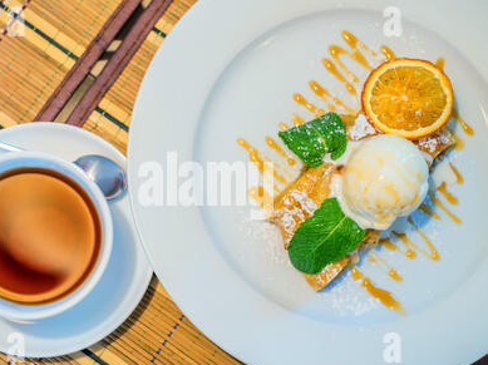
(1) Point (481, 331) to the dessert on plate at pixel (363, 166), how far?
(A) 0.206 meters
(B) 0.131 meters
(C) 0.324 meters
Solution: (B) 0.131 meters
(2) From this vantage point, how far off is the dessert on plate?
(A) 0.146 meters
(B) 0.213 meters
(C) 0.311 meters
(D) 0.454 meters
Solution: (D) 0.454 meters
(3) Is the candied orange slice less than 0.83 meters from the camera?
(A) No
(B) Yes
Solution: (B) Yes
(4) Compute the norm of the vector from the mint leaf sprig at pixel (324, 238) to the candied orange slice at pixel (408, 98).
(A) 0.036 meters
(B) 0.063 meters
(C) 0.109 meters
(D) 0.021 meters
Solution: (C) 0.109 meters
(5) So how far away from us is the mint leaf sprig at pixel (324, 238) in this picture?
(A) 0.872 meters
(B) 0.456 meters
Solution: (B) 0.456 meters
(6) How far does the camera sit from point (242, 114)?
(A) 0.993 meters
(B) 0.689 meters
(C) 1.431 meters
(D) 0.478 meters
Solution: (D) 0.478 meters
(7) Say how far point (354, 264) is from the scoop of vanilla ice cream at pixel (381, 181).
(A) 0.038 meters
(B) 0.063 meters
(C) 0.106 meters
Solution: (B) 0.063 meters
